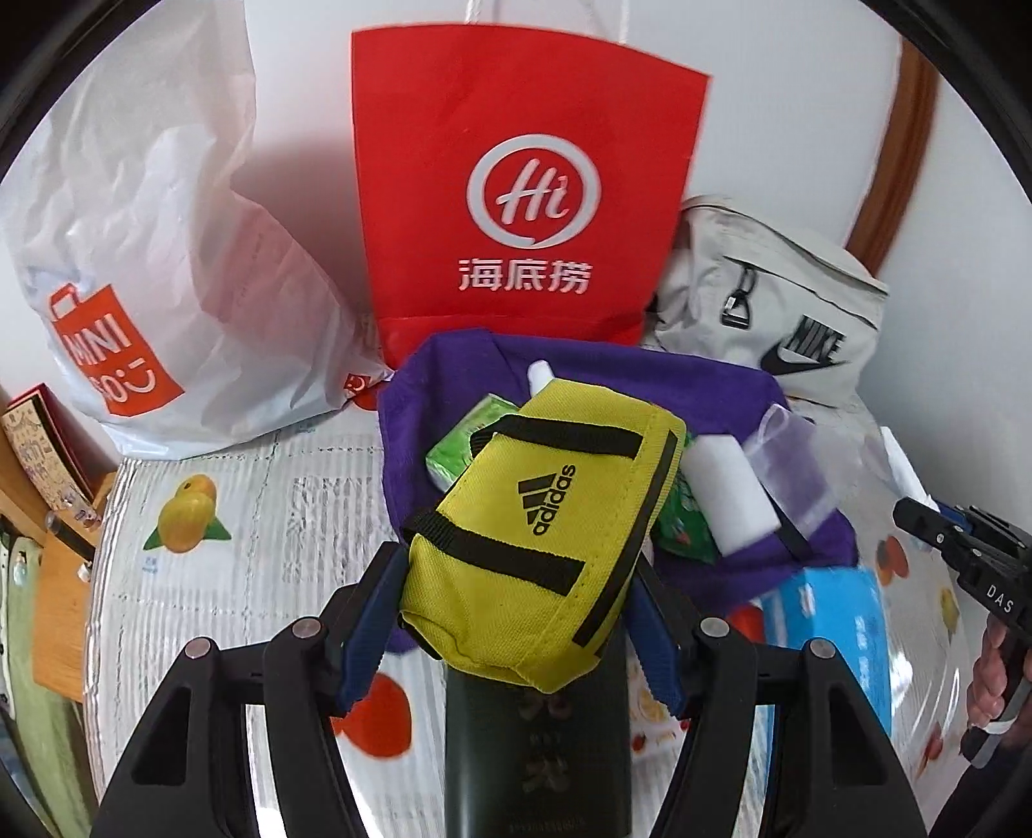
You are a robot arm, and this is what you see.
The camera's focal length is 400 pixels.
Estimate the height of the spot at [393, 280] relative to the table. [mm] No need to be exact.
85
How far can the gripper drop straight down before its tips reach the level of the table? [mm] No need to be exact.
106
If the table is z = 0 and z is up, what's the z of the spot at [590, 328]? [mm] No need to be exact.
45
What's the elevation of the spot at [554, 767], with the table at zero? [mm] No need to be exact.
63
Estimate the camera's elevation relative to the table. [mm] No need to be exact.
231
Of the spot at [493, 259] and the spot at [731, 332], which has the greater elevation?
spot at [493, 259]
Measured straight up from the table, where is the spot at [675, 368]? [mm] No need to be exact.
27
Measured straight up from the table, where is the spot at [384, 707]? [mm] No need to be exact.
0
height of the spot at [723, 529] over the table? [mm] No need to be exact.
25
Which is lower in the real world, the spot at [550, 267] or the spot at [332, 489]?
spot at [332, 489]
